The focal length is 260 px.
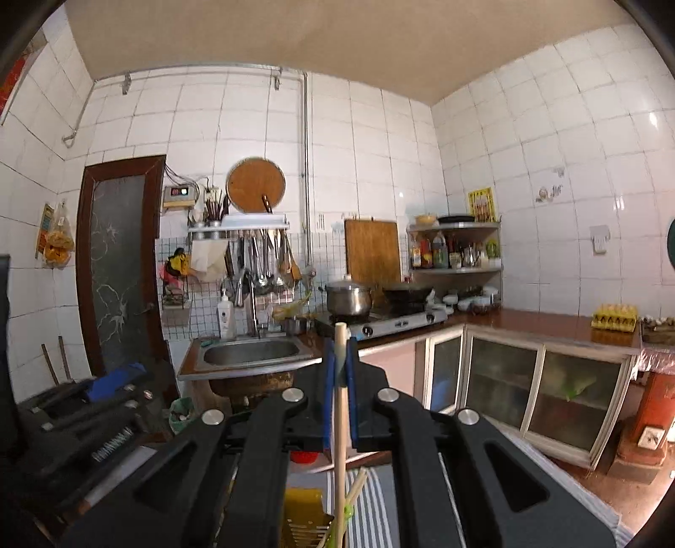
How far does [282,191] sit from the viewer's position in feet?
5.008

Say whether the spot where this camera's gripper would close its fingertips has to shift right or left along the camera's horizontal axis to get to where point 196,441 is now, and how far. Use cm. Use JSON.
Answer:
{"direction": "left", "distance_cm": 4.0}

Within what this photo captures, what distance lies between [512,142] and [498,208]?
21.79 inches

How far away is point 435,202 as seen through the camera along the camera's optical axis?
82.69 inches

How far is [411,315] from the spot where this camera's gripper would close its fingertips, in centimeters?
130.6

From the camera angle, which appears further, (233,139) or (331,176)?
(331,176)

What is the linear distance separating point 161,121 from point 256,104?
671 millimetres

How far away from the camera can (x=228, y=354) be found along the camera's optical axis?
42.95 inches

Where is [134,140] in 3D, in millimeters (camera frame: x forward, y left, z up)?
(1105, 1312, 880)

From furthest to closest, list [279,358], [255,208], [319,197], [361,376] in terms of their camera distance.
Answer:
[319,197], [255,208], [279,358], [361,376]

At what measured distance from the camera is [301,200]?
1.594 meters

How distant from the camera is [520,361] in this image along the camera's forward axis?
1079 millimetres

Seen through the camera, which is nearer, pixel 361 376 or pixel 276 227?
pixel 361 376

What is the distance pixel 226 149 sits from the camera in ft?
4.532

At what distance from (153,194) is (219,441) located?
1.656 meters

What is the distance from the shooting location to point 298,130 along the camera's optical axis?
1.576 metres

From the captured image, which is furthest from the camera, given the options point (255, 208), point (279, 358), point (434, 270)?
point (434, 270)

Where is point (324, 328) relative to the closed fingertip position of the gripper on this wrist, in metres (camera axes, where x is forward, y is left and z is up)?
(1.204, 0.071, -0.233)

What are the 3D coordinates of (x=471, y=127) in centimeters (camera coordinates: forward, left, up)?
(175.5, -114.6, 129.2)

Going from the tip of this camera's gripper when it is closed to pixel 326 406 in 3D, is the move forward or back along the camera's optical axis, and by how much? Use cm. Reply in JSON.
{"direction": "back", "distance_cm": 5.2}

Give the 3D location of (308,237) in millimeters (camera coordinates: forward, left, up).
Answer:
(1588, 182, 240)

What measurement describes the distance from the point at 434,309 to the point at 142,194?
6.291ft

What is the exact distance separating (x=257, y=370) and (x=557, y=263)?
1.850 metres

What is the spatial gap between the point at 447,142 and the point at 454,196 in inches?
21.02

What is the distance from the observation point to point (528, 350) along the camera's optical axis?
1.025 m

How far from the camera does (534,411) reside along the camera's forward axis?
37.35 inches

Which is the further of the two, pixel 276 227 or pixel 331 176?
pixel 331 176
